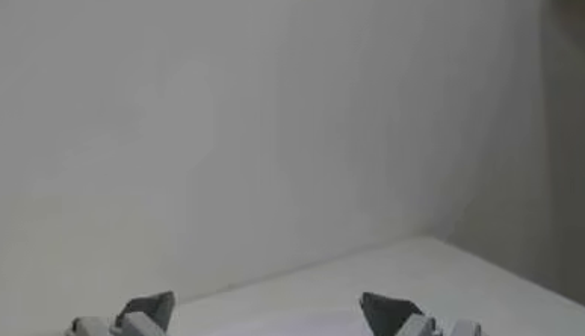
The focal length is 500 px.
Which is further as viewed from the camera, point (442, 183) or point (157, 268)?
point (442, 183)

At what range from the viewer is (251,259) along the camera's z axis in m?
0.618

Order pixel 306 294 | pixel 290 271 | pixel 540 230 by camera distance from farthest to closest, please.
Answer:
pixel 540 230 → pixel 290 271 → pixel 306 294

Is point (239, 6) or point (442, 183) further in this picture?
point (442, 183)

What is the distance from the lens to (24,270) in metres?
0.561

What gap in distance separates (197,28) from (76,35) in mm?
136

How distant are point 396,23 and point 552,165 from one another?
28.9 centimetres

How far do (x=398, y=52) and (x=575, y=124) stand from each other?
0.880 ft

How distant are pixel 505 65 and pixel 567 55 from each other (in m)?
0.088

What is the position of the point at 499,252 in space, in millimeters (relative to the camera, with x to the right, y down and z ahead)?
(277, 114, 700)

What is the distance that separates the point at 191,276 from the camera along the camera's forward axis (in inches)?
23.73

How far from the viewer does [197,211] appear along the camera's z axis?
59.6 cm

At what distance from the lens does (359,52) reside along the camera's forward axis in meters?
0.621

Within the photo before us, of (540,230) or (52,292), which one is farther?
(540,230)

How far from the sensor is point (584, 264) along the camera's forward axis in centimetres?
73.1

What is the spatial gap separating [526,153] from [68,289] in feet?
1.999

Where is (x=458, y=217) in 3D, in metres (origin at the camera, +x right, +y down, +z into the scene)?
(0.216, 0.065, 0.679)

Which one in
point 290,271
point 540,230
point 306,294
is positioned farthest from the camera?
point 540,230

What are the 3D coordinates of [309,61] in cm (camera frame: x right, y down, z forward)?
(1.8, -12.6, 60.7)

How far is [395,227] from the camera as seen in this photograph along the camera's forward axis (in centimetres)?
65.9

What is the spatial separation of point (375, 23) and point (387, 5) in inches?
1.03

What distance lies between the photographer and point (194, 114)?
58.3cm

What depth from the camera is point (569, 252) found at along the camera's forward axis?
0.724m
